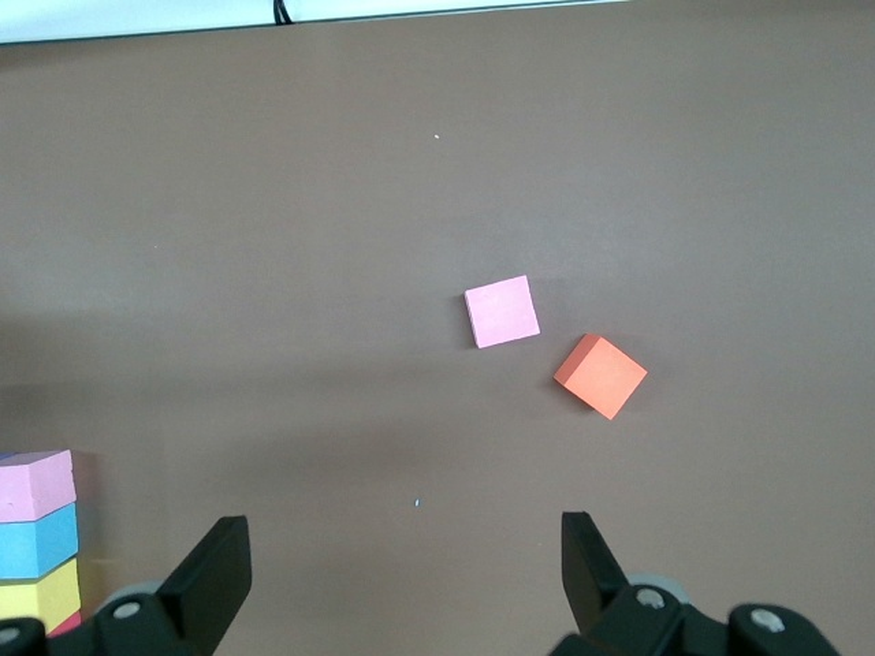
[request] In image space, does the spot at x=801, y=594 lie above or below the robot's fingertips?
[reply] below
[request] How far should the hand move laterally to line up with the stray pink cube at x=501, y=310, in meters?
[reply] 0.074 meters right
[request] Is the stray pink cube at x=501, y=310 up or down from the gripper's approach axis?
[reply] up
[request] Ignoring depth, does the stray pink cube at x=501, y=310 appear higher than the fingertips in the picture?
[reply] yes
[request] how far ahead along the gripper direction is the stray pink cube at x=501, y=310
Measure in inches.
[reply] 14.6 inches
